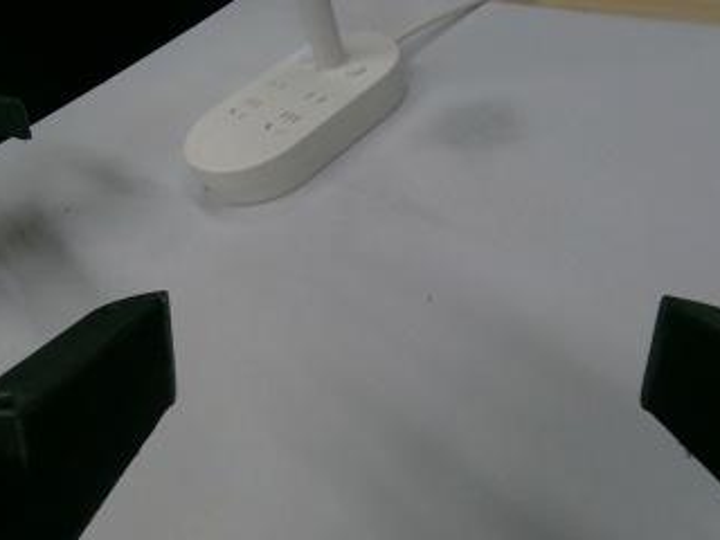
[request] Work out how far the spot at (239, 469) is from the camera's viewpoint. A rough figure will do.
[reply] 21 centimeters.
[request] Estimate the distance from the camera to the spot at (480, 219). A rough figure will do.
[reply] 27 centimeters.
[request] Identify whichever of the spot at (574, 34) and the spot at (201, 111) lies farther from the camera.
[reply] The spot at (201, 111).
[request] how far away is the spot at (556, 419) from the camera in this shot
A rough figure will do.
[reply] 19 centimeters.
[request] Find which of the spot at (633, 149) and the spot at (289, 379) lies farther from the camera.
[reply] The spot at (633, 149).
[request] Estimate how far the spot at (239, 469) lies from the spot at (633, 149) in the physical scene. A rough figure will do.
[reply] 26 centimeters.
